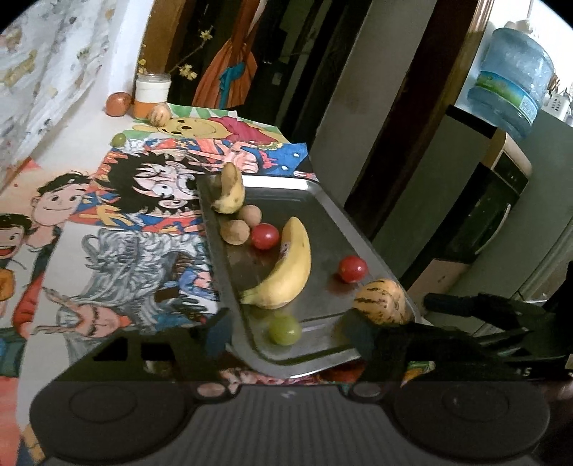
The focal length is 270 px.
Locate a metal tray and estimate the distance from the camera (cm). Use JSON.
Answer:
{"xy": [322, 212], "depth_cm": 39.0}

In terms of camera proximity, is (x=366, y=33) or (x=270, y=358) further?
(x=366, y=33)

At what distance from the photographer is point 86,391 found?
4.7 centimetres

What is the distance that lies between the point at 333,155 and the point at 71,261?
4.967ft

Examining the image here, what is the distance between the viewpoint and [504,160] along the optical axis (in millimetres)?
541

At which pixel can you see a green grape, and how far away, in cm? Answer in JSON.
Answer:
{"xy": [285, 330], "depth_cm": 19.8}

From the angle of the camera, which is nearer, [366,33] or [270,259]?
[270,259]

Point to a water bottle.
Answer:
[512,79]

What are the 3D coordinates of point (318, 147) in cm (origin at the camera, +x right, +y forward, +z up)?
(19.7, 169.0, 67.7)

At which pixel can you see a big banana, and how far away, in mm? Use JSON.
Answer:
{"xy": [287, 269], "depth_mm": 231}

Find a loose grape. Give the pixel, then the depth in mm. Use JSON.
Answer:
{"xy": [119, 139], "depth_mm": 352}

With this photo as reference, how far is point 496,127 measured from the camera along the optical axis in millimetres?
521

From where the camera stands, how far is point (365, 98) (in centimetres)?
121.2

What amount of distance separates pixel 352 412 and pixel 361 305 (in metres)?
0.180

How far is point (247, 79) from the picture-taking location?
1.190 metres

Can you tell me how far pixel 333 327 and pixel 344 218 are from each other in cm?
18.3

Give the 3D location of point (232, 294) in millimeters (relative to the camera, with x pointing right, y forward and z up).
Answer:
(-46, 213, -38)

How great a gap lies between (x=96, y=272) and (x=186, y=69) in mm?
474

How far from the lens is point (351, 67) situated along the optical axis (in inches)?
52.91

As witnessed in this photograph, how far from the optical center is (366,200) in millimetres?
1072

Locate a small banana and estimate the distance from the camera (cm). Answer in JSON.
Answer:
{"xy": [229, 192], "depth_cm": 30.8}

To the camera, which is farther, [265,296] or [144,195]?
[144,195]

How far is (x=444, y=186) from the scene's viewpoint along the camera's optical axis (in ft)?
2.361
